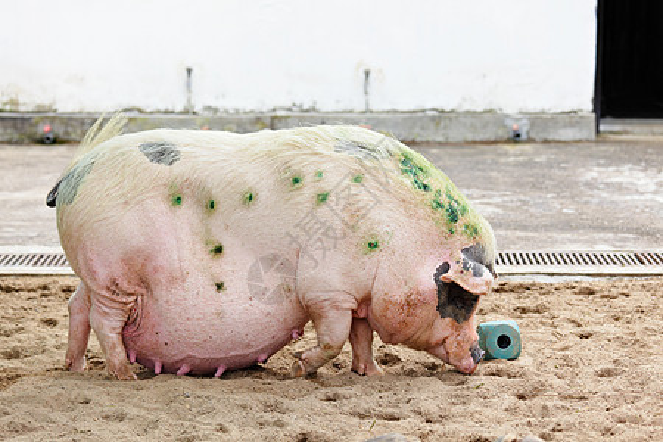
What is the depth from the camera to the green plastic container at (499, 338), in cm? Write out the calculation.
Edges: (478, 340), (521, 340)
True size across the line of sight ~ 19.7 cm
Size in pixels = 521 - 478 = 43 px
Focal length ~ 950 px
Distance = focal length * true size / size in pixels = 950 * 19.7 / 43 = 435.2 cm
